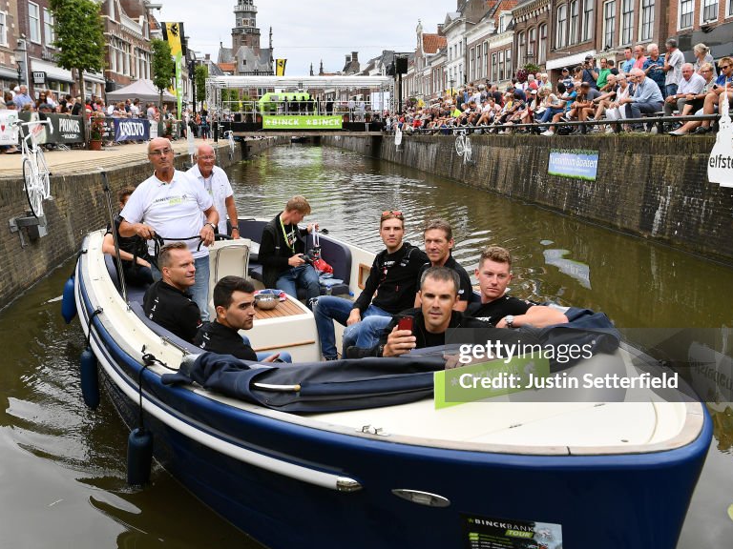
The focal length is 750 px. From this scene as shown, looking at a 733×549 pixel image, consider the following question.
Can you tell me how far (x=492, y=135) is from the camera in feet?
70.8

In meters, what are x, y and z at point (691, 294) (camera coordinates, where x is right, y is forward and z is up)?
(3.83, 8.93, -0.24)

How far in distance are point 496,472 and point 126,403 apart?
276cm

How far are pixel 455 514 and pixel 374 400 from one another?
587 mm

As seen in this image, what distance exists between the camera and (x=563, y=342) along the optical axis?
3.25 meters

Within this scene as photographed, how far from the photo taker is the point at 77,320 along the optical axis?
321 inches

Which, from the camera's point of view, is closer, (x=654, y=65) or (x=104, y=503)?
(x=104, y=503)

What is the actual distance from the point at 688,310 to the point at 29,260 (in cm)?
811

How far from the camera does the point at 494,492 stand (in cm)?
277

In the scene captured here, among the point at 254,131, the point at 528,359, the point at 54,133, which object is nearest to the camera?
the point at 528,359

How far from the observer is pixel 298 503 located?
3343 millimetres

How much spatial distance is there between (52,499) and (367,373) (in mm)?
2335

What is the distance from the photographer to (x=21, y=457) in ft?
16.2

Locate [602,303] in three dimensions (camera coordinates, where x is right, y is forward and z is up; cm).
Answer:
(269, 864, -33)

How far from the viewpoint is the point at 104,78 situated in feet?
140

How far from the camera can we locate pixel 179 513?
426 cm

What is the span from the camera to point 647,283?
9.64 m

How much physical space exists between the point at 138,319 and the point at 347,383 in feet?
6.72

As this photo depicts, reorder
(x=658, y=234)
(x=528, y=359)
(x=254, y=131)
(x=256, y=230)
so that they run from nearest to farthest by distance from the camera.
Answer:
(x=528, y=359)
(x=256, y=230)
(x=658, y=234)
(x=254, y=131)

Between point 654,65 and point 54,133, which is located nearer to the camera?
point 654,65

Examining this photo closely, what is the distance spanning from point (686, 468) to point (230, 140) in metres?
34.2

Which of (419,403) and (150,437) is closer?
(419,403)

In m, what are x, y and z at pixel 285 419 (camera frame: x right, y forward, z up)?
(-0.34, 3.13, -0.61)
